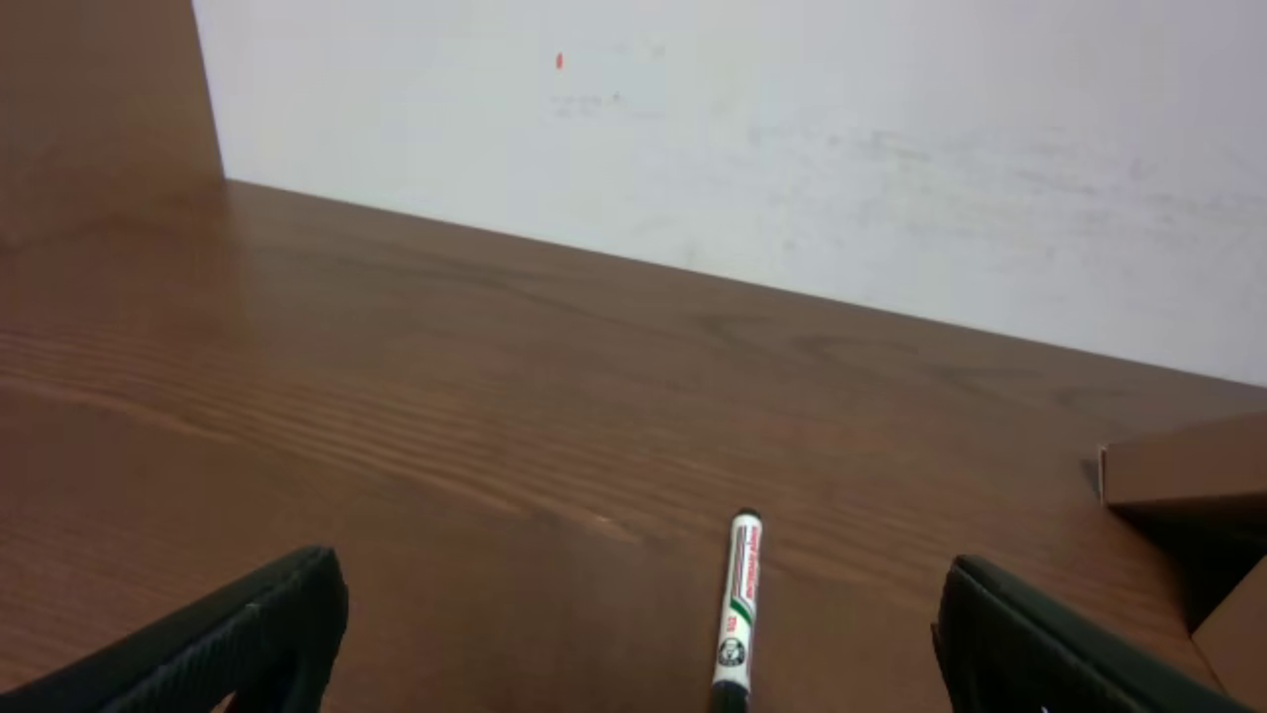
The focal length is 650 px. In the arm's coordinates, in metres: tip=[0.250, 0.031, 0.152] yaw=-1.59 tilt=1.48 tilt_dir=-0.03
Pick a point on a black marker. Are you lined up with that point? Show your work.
Black marker: pixel (733, 684)
Where the gripper would land if it went straight down: below the image
Gap right in the image: about 0.058 m
Gap up in the image: about 0.084 m
Image right, in the arm's axes = (cos(yaw), sin(yaw)) = (cos(-1.59), sin(-1.59)) = (-0.019, -1.000)
Image up, in the arm's axes = (-sin(yaw), cos(yaw)) = (1.000, -0.019)
Move = gap right * image right + gap up * image up = 0.058 * (-0.019, -1.000) + 0.084 * (1.000, -0.019) = (0.083, -0.060) m
Target = tip + move = (0.250, 0.031) + (0.083, -0.060) = (0.333, -0.029) m
Distance to move = sqrt(0.083^2 + (-0.060)^2) = 0.102 m
Lined up (within 0.02 m)? 0.102 >= 0.02, so no
